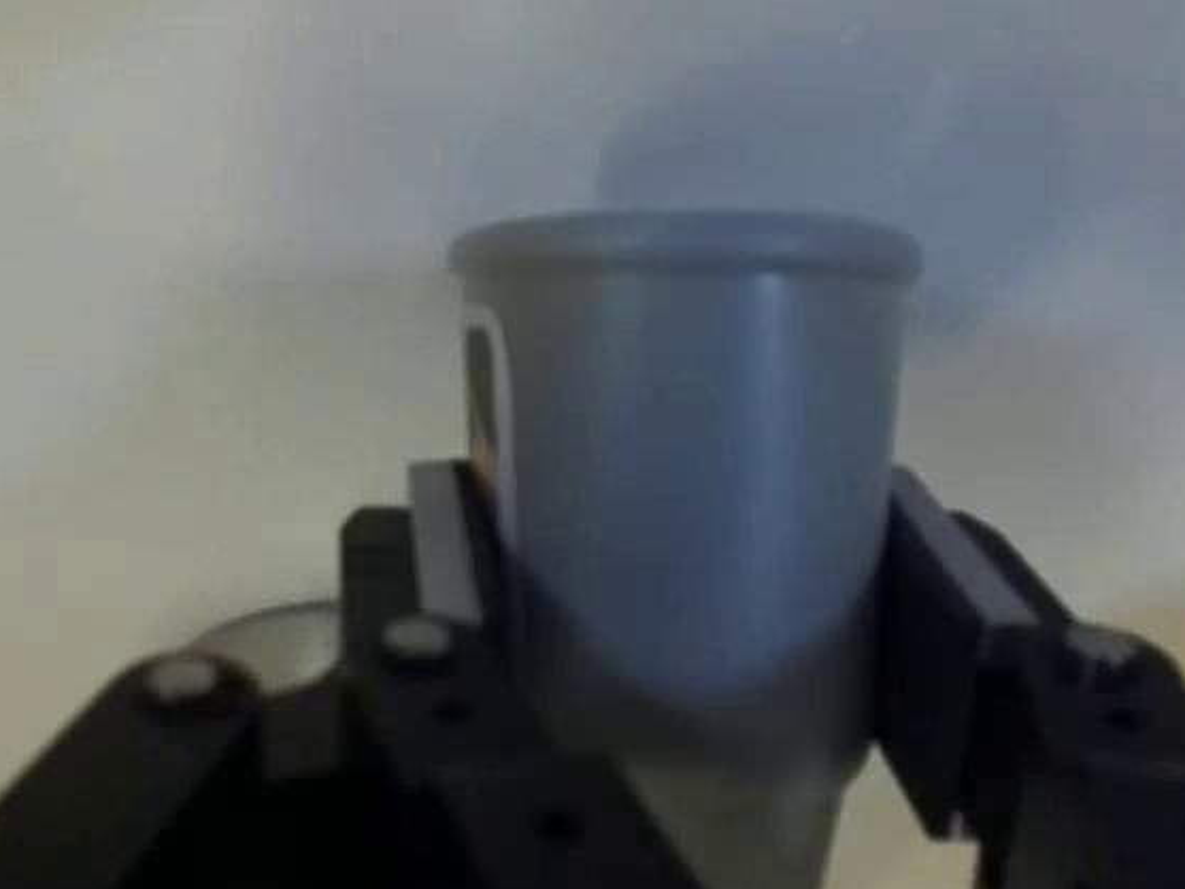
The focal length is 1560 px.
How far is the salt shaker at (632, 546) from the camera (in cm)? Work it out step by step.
Physical span ≈ 3.6 cm
Edge pixels: (498, 532), (874, 573)
Span in pixels = sqrt((874 - 498)^2 + (573 - 532)^2) = 378 px
Distance = focal length * physical span / span in pixels = 1560 * 3.6 / 378 = 14.9 cm
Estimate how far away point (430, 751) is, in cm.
11.1
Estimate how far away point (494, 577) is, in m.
0.14
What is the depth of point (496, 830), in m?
0.10
